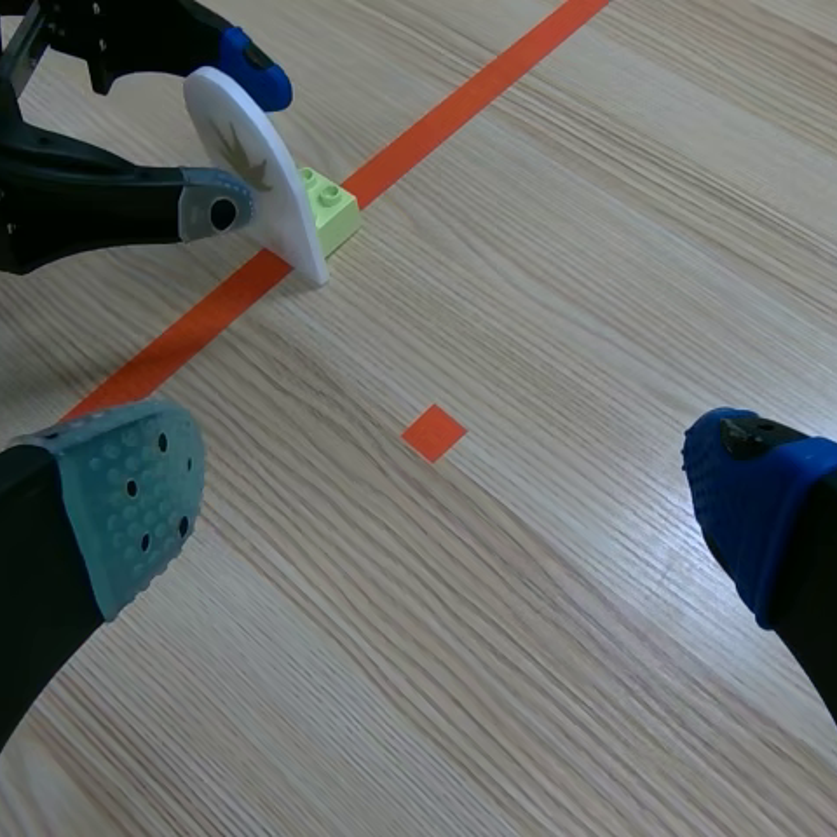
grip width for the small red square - 2 cm
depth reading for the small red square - 29 cm
